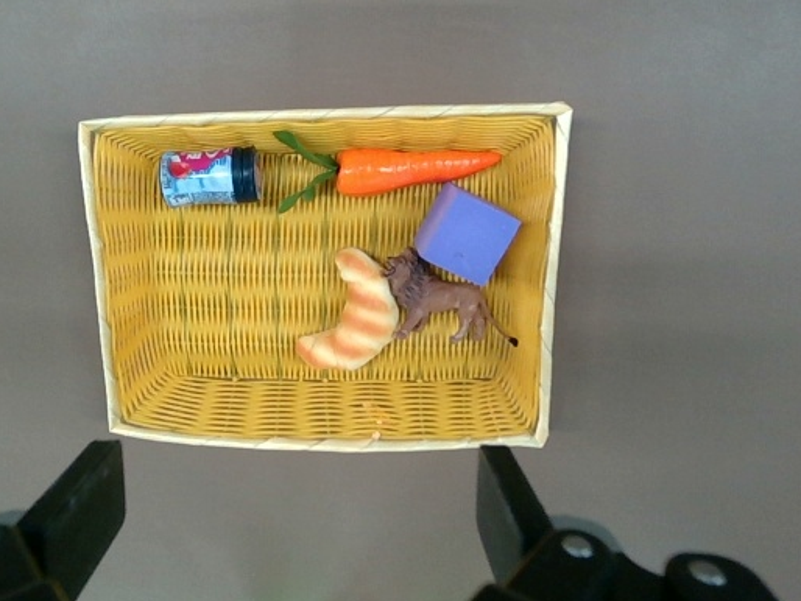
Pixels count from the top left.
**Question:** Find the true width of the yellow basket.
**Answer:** 381 mm wide.

